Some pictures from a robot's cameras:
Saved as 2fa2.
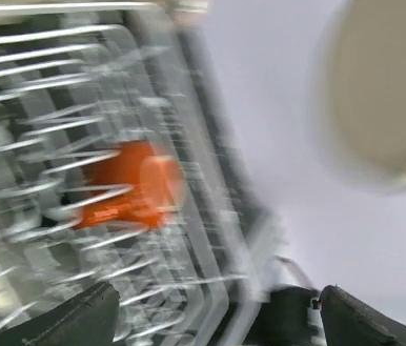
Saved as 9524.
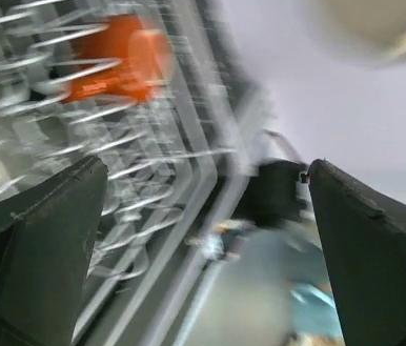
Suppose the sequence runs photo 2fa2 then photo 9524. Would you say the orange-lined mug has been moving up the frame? Yes
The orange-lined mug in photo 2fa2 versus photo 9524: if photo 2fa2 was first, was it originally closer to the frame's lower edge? Yes
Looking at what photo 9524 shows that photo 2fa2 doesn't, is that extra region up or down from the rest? Down
